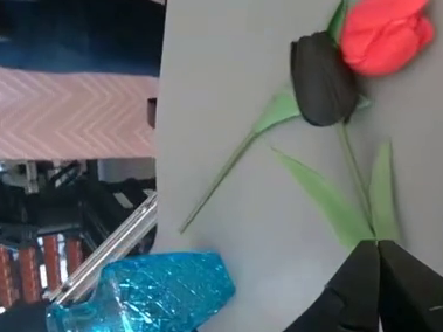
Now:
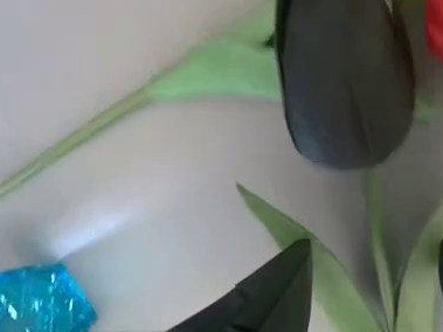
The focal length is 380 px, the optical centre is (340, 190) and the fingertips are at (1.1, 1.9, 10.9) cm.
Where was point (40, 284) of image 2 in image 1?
[201, 258]
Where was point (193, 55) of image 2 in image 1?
[270, 103]
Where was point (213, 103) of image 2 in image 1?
[281, 127]
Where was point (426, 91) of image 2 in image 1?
[363, 91]
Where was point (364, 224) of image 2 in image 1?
[346, 164]
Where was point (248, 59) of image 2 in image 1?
[288, 96]
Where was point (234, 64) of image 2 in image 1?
[284, 102]
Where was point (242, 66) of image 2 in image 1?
[287, 99]
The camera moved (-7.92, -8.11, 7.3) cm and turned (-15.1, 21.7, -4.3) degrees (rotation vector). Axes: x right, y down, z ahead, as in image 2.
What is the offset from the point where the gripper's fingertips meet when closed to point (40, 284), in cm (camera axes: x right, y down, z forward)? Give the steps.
Match in image 1: (201, 258)
Lens distortion: small
Corrected for the turn = (201, 258) rotated by (15.1, -21.7, 4.3) degrees = (0, 141)
Disparity in y = 141 − 284 = -143 px
Pixels from centre = 141 − 190 = -49 px
Depth = (focal length × move down − pixels from centre × move ahead) ÷ disparity = (380 × (-8.11) − (-49) × 7.3) ÷ (-143) = (-3081.8 − (-357.7)) ÷ (-143) = -2724.1 ÷ (-143) = 19.0 cm
Right of the camera ≈ -15.2 cm
Down from the camera ≈ 4.8 cm
Offset = (right, down, depth) − fingertips = (-15.2, 4.8, 19.0) − (1.1, 1.9, 10.9) = (-16.3, 2.9, 8.1) cm
Is that point where the fingertips would close? no
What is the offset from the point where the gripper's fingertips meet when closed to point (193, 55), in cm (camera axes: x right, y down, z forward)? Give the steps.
Match in image 1: (270, 103)
Lens distortion: small
Corrected for the turn = (270, 103) rotated by (15.1, -21.7, 4.3) degrees = (95, -53)
Disparity in y = -53 − 55 = -108 px
Pixels from centre = -53 − 190 = -243 px
Depth = (focal length × move down − pixels from centre × move ahead) ÷ disparity = (380 × (-8.11) − (-243) × 7.3) ÷ (-108) = (-3081.8 − (-1773.9)) ÷ (-108) = -1307.9 ÷ (-108) = 12.1 cm
Right of the camera = (x − centre x) × depth ÷ focal length = (193 − 340) × 12.1 ÷ 380 = -4.7 cm
Down from the camera = (y − centre y) × depth ÷ focal length = (55 − 190) × 12.1 ÷ 380 = -4.3 cm
Offset = (right, down, depth) − fingertips = (-4.7, -4.3, 12.1) − (1.1, 1.9, 10.9) = (-5.8, -6.2, 1.2) cm
Is that point where the fingertips would close? no
